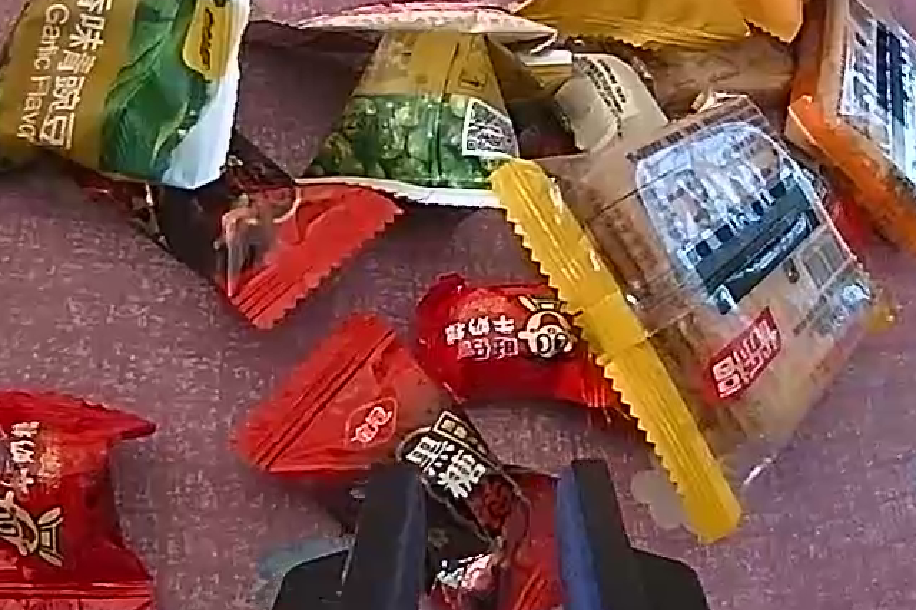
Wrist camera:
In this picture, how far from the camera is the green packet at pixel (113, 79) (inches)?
The camera is 6.2in from the green packet at pixel (113, 79).
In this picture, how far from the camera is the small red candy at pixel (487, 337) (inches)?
The camera is 6.7in from the small red candy at pixel (487, 337).
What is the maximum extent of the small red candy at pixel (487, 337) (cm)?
It measures roughly 3.4cm.
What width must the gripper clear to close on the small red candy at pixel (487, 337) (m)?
0.024m or so.
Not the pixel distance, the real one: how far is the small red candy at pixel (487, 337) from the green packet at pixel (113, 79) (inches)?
My estimate is 3.5in.
